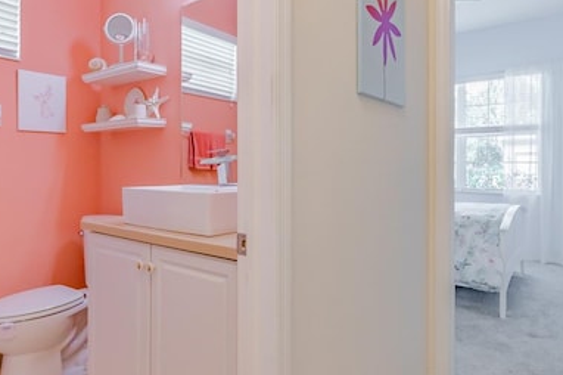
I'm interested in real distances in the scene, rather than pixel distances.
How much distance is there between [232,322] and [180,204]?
443 millimetres

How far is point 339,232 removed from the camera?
1.26m

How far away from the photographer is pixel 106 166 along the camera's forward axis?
2653 millimetres

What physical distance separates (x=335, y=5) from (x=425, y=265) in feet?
4.35

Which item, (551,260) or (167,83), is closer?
(167,83)

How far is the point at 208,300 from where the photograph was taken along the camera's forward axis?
1.26 metres

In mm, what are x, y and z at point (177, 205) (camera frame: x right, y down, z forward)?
(-373, 62, 1404)

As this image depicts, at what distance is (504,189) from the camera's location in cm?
510

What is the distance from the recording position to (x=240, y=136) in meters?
1.06

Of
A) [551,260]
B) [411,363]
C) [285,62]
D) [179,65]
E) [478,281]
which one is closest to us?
[285,62]

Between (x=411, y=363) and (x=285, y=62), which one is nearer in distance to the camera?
(x=285, y=62)

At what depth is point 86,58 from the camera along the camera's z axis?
2.59 meters

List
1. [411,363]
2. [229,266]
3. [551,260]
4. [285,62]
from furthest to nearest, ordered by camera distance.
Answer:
[551,260] > [411,363] > [229,266] > [285,62]

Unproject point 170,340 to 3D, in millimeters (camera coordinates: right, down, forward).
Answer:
(-387, 521, 1379)

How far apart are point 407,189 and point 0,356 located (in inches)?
93.3

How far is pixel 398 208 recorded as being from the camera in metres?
1.67

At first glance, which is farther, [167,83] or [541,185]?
[541,185]

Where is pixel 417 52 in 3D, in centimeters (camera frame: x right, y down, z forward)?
(62, -62, 184)

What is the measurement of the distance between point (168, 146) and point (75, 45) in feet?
3.28

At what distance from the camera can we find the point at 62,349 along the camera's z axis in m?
2.19

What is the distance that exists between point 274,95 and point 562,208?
491 cm

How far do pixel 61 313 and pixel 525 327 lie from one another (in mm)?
2907

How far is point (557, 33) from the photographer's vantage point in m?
4.71
